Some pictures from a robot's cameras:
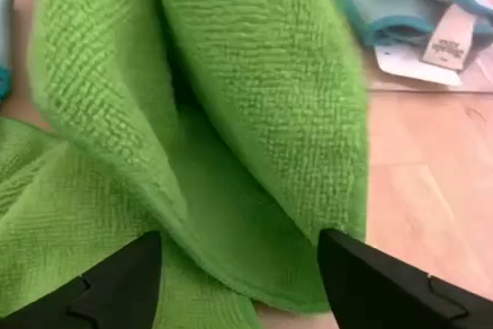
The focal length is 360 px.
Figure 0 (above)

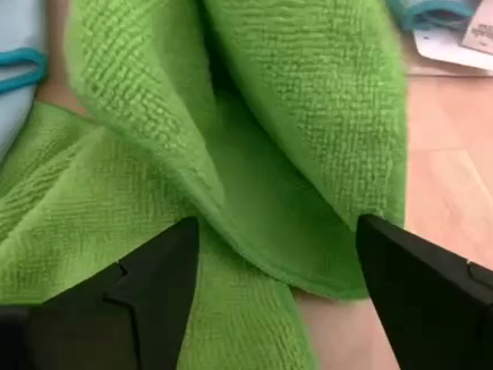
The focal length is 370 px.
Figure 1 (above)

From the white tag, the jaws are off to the left as seen in the photo.
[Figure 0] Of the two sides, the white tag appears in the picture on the right.
